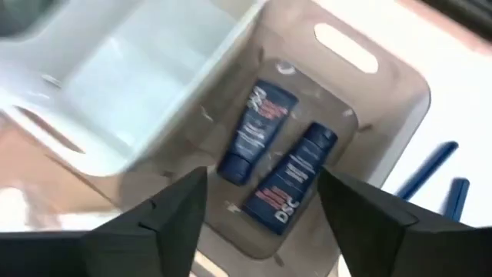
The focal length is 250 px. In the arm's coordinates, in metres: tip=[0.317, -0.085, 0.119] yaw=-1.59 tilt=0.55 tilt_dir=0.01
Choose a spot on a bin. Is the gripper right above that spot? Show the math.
Bin: at (369, 99)
Where the gripper would land: (258, 182)
Gap right in the picture: about 0.100 m
Gap up in the picture: about 0.074 m
Picture right, in the arm's axes = (cos(yaw), sin(yaw)) = (cos(-1.59), sin(-1.59)) = (-0.019, -1.000)
Picture up, in the arm's axes = (-sin(yaw), cos(yaw)) = (1.000, -0.019)
Move = gap right * picture right + gap up * picture up = 0.100 * (-0.019, -1.000) + 0.074 * (1.000, -0.019) = (0.072, -0.101) m
Target = tip + move = (0.317, -0.085) + (0.072, -0.101) = (0.389, -0.186) m
Length of the move = sqrt(0.072^2 + (-0.101)^2) = 0.124 m
Lined up (within 0.02 m)? 0.124 >= 0.02, so no
